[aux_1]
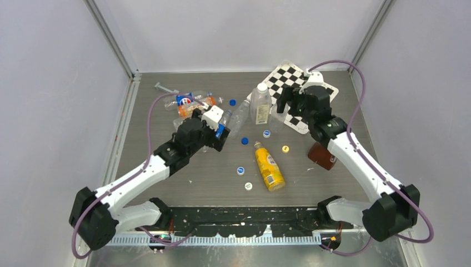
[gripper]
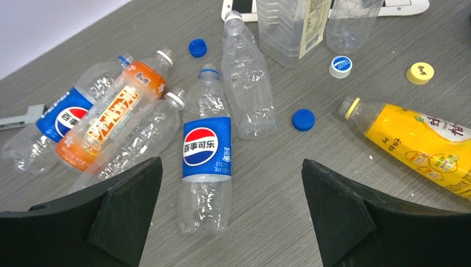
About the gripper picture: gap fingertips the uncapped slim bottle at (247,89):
185 millimeters.
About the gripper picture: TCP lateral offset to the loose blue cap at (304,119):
99 millimeters to the right.
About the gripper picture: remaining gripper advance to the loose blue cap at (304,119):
147 millimeters.
